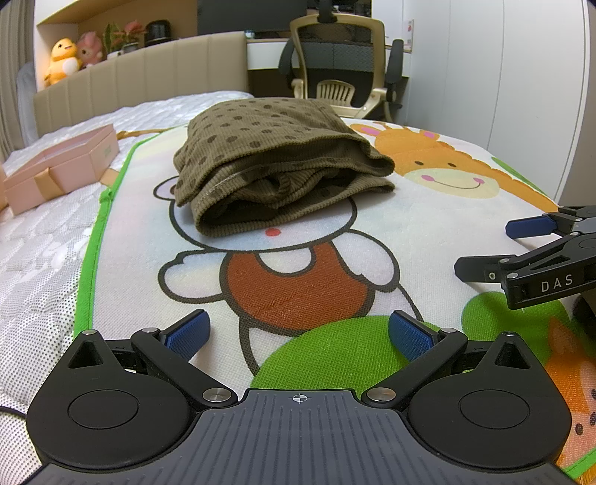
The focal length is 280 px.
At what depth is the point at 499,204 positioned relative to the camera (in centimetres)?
27.7

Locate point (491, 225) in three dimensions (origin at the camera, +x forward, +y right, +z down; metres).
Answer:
(0.243, 0.204, -0.024)

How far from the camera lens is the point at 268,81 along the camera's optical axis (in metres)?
1.359

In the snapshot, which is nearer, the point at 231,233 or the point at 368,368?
the point at 368,368

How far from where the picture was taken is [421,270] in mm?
192

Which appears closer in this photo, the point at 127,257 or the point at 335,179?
the point at 127,257

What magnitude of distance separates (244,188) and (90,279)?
5.51 inches

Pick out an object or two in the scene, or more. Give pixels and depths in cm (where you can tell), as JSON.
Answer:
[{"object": "cartoon-printed mat", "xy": [428, 224], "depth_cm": 24.0}, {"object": "pink gift box", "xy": [60, 168]}, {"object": "brown dotted ribbed garment", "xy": [276, 164], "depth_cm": 22.7}, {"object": "office chair", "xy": [338, 59], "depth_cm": 121.2}, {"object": "padded headboard", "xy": [148, 78], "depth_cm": 108.9}]

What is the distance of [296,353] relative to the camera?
0.141 meters

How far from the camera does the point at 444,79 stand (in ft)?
3.258

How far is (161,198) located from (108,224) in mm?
69

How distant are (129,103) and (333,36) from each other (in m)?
1.090

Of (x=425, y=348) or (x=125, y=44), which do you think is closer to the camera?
(x=425, y=348)

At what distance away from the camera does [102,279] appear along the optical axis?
0.160 meters

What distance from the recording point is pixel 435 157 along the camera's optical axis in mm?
389

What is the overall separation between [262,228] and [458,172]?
301mm

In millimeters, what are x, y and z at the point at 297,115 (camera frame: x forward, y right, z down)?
(290, -2, -150)

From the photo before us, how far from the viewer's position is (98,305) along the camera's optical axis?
14.4 cm
